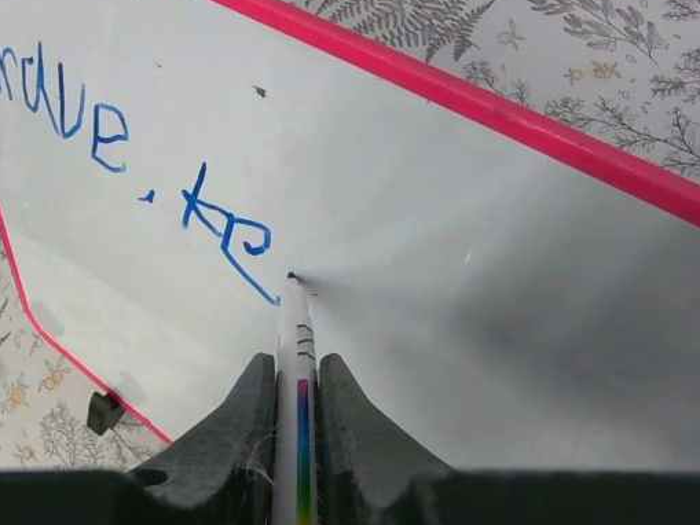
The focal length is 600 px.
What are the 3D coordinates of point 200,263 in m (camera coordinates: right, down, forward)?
(-0.060, 0.000, 0.232)

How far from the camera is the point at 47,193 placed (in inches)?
10.97

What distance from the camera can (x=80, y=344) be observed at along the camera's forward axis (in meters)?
0.357

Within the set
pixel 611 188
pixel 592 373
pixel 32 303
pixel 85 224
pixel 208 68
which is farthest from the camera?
pixel 32 303

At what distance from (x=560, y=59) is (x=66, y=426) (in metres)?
0.409

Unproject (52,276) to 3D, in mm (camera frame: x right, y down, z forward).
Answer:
(-170, 8, 327)

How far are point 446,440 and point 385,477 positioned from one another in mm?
132

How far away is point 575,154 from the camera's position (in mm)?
127

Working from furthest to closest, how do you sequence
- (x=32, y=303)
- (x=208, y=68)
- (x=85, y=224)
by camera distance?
(x=32, y=303) > (x=85, y=224) > (x=208, y=68)

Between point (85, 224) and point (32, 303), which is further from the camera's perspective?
point (32, 303)

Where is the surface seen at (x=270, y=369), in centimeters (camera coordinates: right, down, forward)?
(-1.8, 2.4, 13.0)

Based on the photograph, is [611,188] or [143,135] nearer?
[611,188]

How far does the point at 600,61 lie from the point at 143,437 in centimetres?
37.5

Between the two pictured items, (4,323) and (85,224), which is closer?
(85,224)

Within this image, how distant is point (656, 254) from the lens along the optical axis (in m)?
0.129

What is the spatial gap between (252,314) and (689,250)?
0.491 ft

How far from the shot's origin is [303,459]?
0.100 meters

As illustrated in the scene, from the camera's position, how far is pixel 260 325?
0.229m

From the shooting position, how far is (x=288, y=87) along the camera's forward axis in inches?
6.41

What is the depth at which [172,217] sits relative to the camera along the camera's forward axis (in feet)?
0.742

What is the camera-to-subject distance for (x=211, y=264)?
0.748ft

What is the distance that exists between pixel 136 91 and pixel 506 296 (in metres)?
0.138

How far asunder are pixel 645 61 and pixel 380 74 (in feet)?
0.958
